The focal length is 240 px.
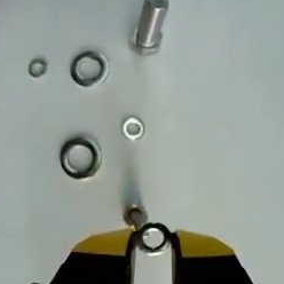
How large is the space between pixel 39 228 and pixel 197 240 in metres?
0.146

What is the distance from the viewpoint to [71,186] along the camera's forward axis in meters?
0.195

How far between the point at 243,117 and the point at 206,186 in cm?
7.7

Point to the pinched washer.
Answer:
(151,238)

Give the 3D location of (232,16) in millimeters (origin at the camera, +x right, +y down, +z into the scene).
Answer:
(107, -145, 243)

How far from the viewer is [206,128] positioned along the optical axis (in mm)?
217

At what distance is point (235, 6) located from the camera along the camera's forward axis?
0.246m

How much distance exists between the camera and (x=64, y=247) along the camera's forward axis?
186 mm

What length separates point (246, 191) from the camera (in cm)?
21.3

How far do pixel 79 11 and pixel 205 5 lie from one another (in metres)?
0.141

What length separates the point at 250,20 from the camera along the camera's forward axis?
24.6 centimetres

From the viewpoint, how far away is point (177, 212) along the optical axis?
202 millimetres

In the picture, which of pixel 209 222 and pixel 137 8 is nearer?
pixel 209 222

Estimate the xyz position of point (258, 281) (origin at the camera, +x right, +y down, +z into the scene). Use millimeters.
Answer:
(118, 146, 200)

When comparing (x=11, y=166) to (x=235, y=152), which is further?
(x=235, y=152)

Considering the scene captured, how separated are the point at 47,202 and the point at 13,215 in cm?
3.6

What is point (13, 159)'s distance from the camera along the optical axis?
0.629 ft

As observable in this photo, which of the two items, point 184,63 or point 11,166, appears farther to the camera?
point 184,63
